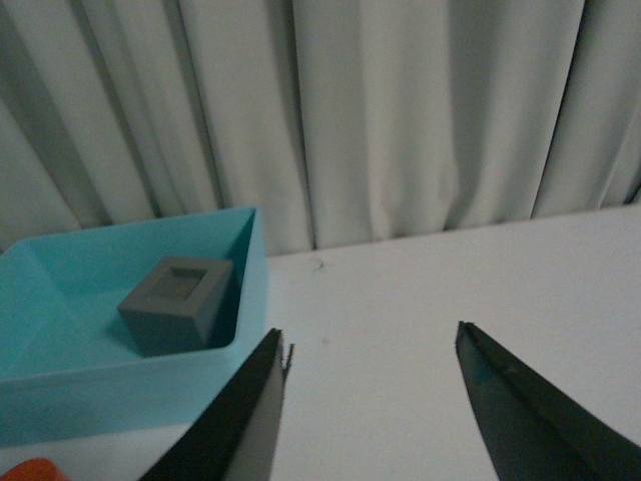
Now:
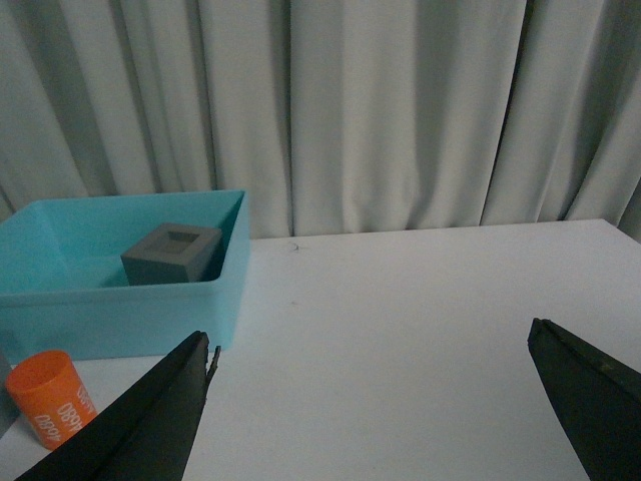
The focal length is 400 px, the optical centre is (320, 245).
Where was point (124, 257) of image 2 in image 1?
[123, 308]
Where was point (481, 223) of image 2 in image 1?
[533, 216]
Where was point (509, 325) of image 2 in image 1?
[591, 354]
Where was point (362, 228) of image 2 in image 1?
[394, 233]
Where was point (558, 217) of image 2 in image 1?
[625, 200]
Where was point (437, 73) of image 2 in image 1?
[479, 45]
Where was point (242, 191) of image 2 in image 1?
[253, 209]
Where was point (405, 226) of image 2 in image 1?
[443, 226]
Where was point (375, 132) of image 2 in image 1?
[404, 124]
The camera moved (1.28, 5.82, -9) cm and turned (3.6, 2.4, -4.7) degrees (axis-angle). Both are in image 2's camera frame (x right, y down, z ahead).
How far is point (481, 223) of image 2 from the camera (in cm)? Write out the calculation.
In image 1: (533, 216)
Lens distortion: small
Without the rotation = (533, 216) rotated by (-3.6, -2.4, 4.7) degrees = (512, 258)
Shift in y = 258 - 223 = 35 px
Pixels from centre = 258 - 245 = 13 px
Depth = (focal length * move down - pixels from centre * move ahead) / shift = (400 * 5.82 - 13 * (-9)) / 35 = (2328 - (-117)) / 35 = 2445 / 35 = 69.9 cm
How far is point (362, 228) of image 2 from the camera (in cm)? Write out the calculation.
In image 1: (394, 233)
Lens distortion: small
Without the rotation = (394, 233) rotated by (-3.6, -2.4, 4.7) degrees = (377, 263)
Shift in y = 263 - 228 = 35 px
Pixels from centre = 263 - 245 = 18 px
Depth = (focal length * move down - pixels from centre * move ahead) / shift = (400 * 5.82 - 18 * (-9)) / 35 = (2328 - (-162)) / 35 = 2490 / 35 = 71.1 cm
